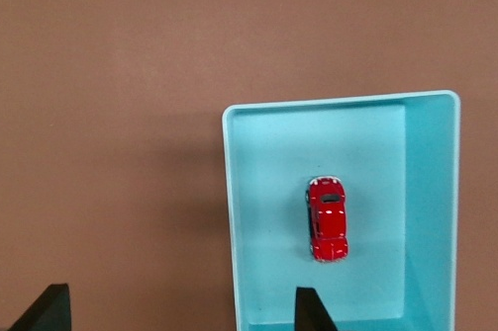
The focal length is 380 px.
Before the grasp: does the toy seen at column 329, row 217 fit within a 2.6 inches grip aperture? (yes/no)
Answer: yes
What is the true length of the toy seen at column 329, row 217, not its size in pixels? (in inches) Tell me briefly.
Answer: I'd guess 4 inches.
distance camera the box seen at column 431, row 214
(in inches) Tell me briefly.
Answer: About 17 inches from the camera.
